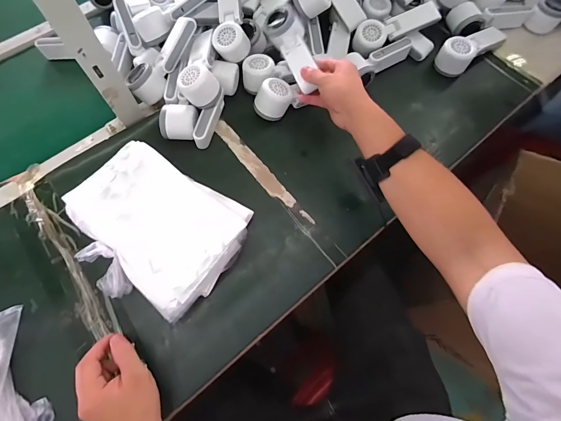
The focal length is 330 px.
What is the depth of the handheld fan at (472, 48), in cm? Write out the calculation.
Edge pixels: (437, 71), (497, 29)
True size ≈ 14.4 cm
Size in pixels = √((497 - 437)² + (71 - 29)²) = 73 px
Distance = focal length × true size / size in pixels = 330 × 14.4 / 73 = 65.1 cm
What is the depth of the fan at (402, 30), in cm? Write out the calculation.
Edge pixels: (352, 49), (439, 10)
True size ≈ 18.5 cm
Size in pixels = √((439 - 352)² + (49 - 10)²) = 95 px
Distance = focal length × true size / size in pixels = 330 × 18.5 / 95 = 64.3 cm
